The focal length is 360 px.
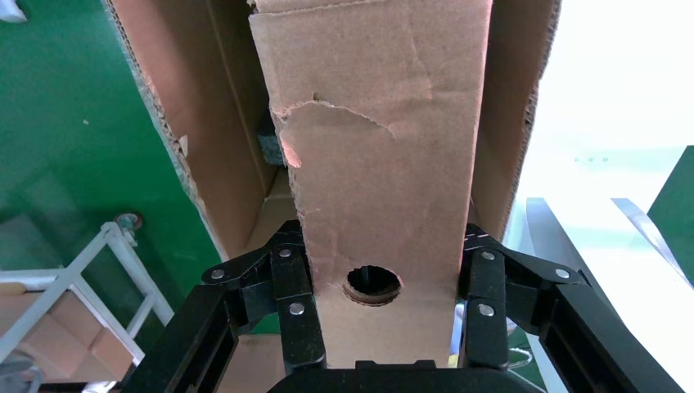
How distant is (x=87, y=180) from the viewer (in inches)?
53.08

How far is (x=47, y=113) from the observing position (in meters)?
1.168

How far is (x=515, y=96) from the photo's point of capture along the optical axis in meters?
0.282

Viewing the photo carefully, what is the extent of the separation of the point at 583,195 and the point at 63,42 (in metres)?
1.548

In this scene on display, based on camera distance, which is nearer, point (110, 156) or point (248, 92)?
point (248, 92)

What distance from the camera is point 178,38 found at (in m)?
0.297

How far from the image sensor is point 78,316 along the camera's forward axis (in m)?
1.153

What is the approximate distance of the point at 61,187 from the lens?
1.381 m

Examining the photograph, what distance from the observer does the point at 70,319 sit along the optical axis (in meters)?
1.131

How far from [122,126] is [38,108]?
266 millimetres

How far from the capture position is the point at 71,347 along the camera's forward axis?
112.0 centimetres

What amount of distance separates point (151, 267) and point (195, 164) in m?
1.591

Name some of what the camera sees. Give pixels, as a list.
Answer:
- small cardboard box (380,172)

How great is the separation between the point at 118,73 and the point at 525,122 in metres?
1.191

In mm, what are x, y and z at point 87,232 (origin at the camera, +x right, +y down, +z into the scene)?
(-1133, 136, 1532)

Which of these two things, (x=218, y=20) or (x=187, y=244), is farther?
(x=187, y=244)

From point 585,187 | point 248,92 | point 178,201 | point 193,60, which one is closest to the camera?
point 193,60

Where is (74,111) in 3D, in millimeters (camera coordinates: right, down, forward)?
(-896, -292, 1156)
